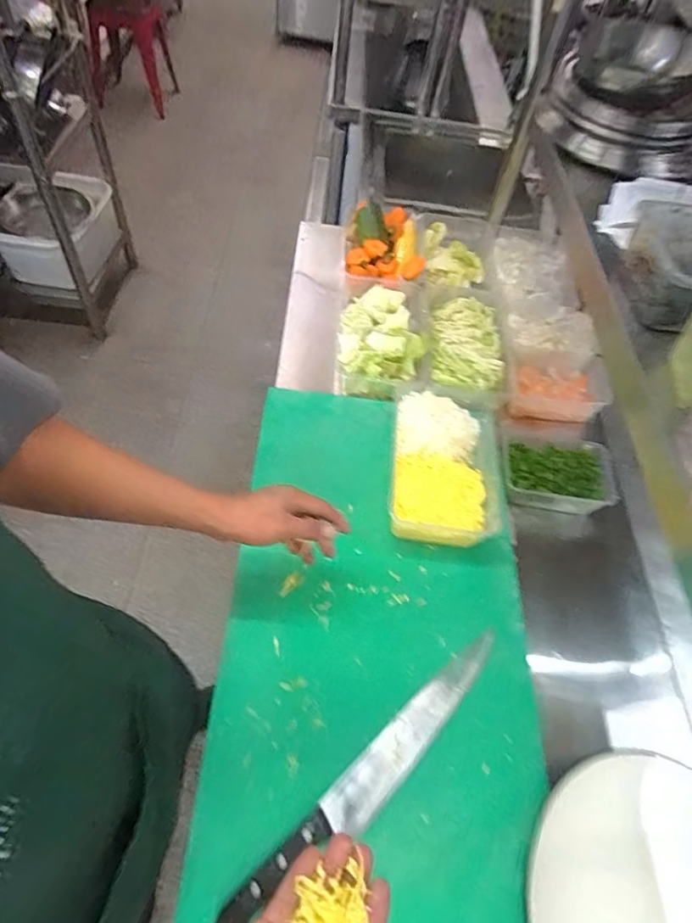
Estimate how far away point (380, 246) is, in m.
1.02
